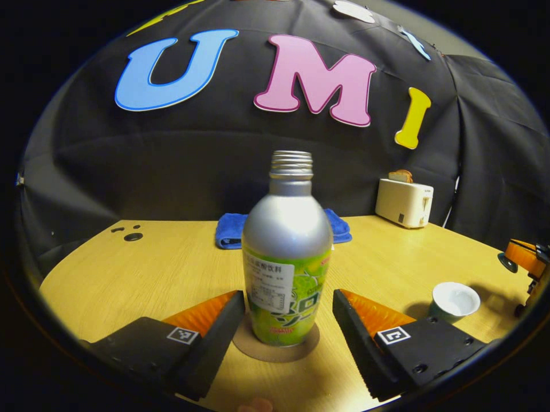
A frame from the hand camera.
Tell me the distance from the camera to the point at x=414, y=301. (in mm) A rough figure will do. Number only. Answer: 164
What's the difference between how far the point at x=162, y=99 is and how far the point at x=254, y=319 is from the camera in mm? A rough figure will do. Number only. Answer: 176
The point at x=234, y=153 or the point at x=266, y=328, farther from camera? Answer: point at x=234, y=153
Estimate depth: the point at x=231, y=135. (in mm) A rough figure will do. Number only. Answer: 386
Say whether the point at x=329, y=76 is located less than 750 mm from the camera that shot this. Return a boolean. Answer: true
